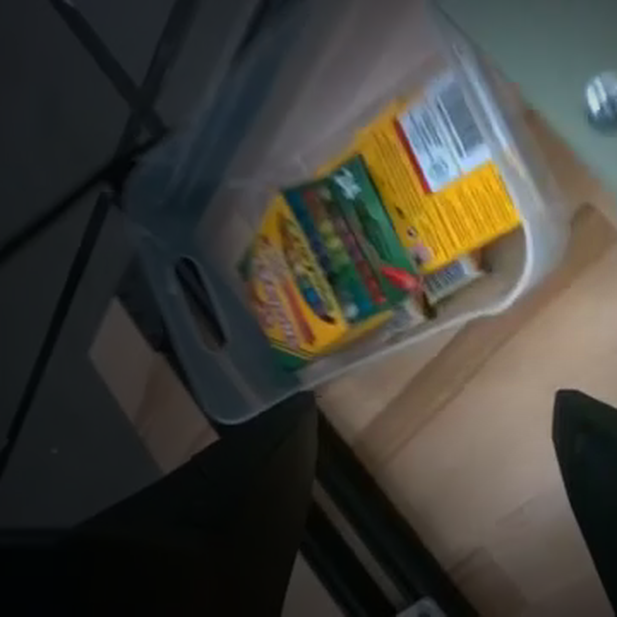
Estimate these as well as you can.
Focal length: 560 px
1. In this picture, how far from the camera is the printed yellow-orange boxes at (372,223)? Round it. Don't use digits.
Twenty-six centimetres.
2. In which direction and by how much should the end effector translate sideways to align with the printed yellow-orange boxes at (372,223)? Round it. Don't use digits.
Two centimetres left.
